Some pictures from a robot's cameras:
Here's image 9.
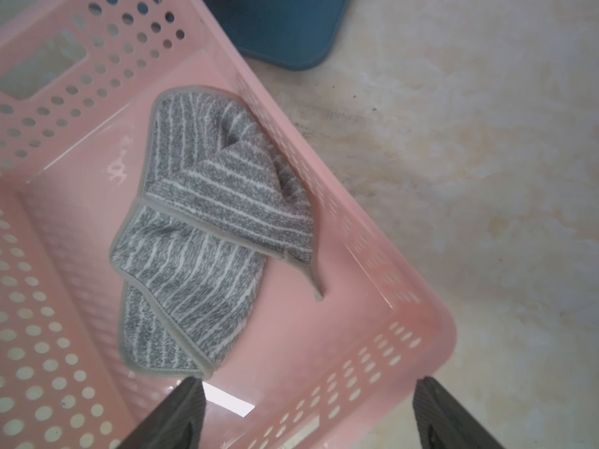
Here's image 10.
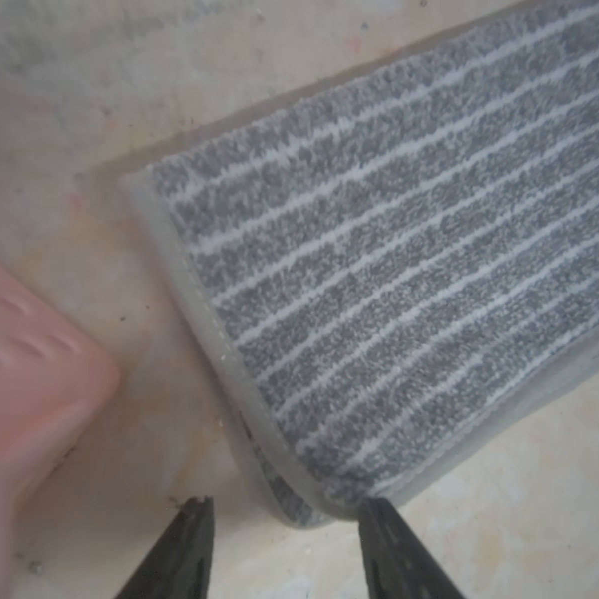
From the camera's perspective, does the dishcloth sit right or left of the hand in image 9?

Left.

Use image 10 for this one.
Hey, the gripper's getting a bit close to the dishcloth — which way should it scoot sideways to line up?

Right.

